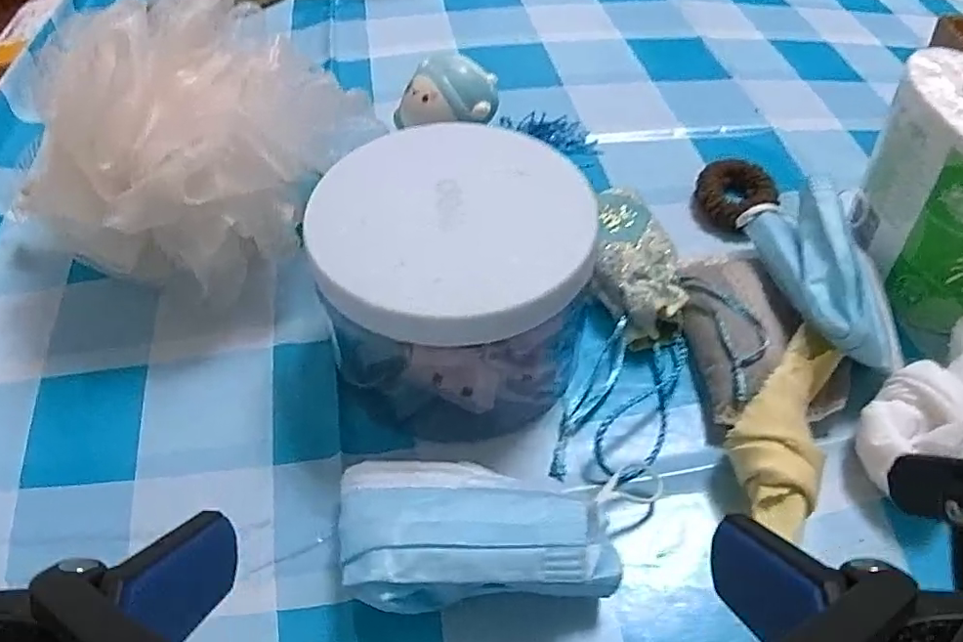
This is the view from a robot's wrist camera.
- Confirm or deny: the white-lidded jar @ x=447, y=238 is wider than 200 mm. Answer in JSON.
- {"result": false}
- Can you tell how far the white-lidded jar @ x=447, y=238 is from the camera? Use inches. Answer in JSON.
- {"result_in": 9.0}
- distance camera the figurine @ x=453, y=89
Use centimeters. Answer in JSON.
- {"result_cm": 33.9}
